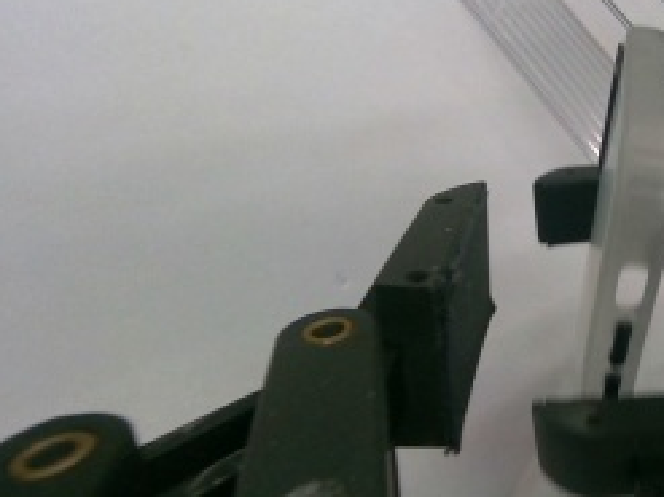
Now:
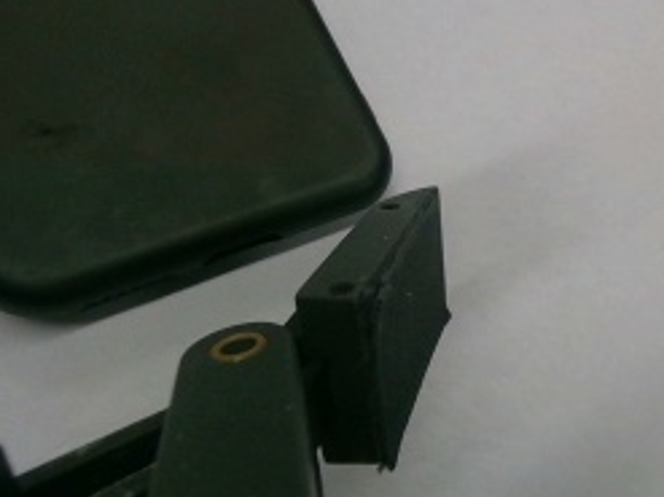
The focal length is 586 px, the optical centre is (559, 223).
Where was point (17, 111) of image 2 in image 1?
out of view
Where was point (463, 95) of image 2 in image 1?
out of view
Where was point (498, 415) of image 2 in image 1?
out of view
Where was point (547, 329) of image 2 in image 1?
out of view
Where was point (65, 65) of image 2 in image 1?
out of view
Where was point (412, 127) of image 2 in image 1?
out of view
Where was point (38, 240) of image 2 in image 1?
out of view
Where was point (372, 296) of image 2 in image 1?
on the gripper
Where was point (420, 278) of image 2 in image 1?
on the gripper
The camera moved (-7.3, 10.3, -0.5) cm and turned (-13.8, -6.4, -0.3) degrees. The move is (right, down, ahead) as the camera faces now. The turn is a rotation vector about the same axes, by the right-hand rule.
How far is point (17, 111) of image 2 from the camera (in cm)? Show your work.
Match in image 1: out of view, so can't triangulate
Estimated depth ≈ 10.7 cm
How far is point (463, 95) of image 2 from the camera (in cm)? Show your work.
Match in image 1: out of view, so can't triangulate
Estimated depth ≈ 16.4 cm
